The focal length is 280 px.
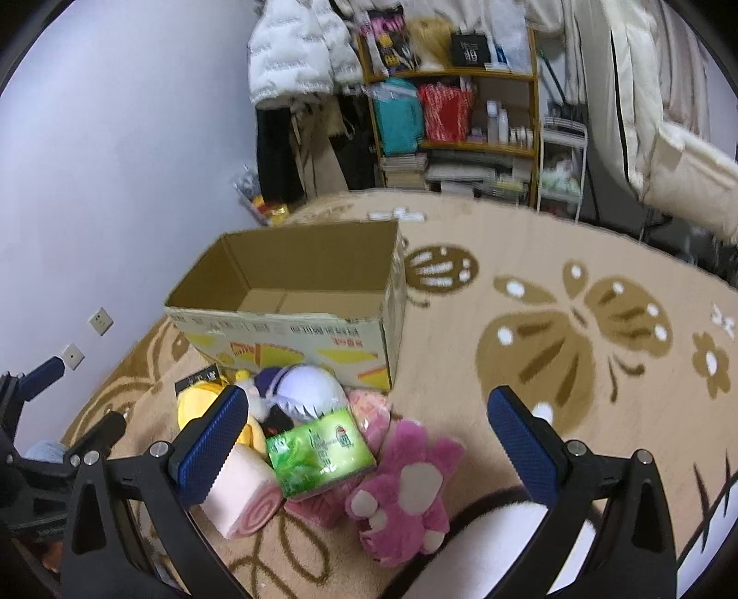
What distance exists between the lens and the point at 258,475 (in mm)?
174

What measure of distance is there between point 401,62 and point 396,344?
1.169m

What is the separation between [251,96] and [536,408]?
3.658 ft

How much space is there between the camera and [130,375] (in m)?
0.341

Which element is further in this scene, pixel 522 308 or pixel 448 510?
pixel 522 308

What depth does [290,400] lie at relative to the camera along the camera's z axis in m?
0.212

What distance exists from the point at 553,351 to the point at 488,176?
1.022m

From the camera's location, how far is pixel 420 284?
1.246ft

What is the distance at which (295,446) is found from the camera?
0.194 metres

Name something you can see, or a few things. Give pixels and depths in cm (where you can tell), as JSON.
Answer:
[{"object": "open cardboard box", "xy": [295, 323], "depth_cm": 21.4}, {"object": "black-and-white plush", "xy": [508, 544]}, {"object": "green tissue pack", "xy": [318, 452], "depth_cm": 19.0}, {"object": "purple-white plush", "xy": [305, 390], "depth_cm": 21.8}, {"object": "yellow plush", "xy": [199, 406]}, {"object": "pink plush", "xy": [406, 489], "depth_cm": 17.1}]

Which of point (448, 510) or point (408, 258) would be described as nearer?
point (448, 510)

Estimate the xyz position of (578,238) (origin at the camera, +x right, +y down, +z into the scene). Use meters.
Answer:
(0.393, -0.125, 0.414)

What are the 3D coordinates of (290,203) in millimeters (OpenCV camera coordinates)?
(-354, -467, 1208)

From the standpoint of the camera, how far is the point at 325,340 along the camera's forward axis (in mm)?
227

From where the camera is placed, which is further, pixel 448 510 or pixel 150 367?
pixel 150 367

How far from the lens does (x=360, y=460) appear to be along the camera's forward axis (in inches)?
7.23

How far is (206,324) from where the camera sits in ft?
0.813

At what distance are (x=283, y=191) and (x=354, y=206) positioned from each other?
2.268 feet
